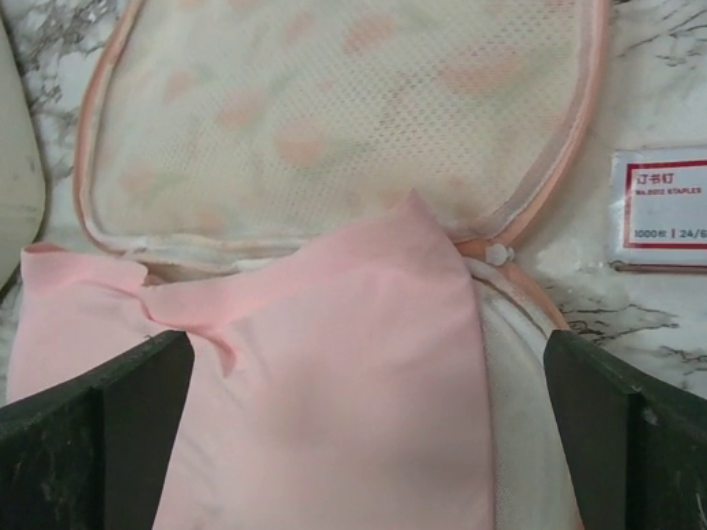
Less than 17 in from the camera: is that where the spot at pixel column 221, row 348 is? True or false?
true
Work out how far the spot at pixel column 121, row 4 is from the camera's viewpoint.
382 mm
